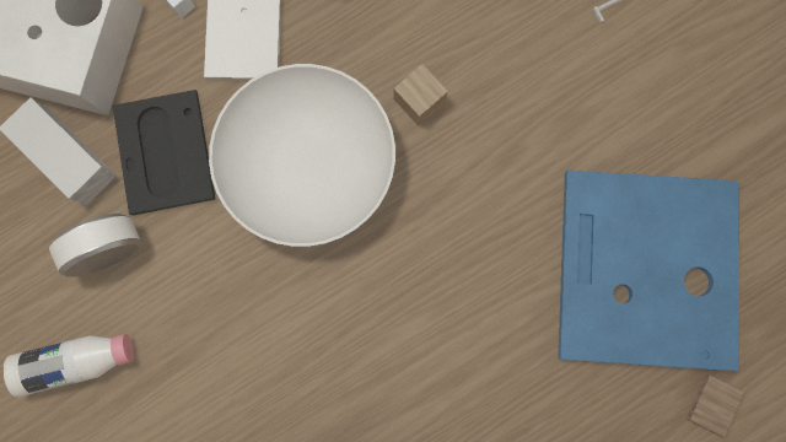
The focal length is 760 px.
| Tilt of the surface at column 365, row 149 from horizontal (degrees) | 36 |
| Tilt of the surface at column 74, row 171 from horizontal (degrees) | 0 |
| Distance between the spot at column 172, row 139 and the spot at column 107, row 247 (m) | 0.15 |
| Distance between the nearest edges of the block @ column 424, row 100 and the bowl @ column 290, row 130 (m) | 0.03 |
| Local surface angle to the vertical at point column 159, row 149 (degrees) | 90 |
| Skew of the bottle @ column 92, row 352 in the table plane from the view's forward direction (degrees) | 77 |
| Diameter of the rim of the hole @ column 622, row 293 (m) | 0.02 |
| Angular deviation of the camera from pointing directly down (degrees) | 8 |
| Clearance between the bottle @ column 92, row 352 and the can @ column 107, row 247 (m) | 0.06 |
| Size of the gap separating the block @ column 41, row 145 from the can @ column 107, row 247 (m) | 0.04 |
